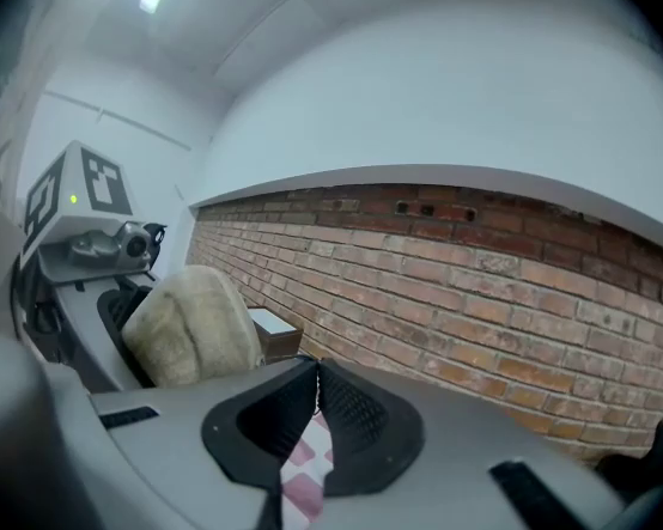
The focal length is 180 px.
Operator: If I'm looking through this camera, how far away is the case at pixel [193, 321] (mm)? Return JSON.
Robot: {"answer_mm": 65}
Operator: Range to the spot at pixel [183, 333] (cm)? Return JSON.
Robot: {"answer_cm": 6.3}
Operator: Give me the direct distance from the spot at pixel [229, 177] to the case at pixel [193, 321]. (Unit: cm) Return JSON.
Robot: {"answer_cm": 130.3}
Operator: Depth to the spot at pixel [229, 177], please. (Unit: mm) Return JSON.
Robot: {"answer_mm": 1041}
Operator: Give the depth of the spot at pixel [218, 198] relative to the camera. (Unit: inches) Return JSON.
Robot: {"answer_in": 46.2}
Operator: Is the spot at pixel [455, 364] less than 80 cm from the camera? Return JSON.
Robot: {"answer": true}
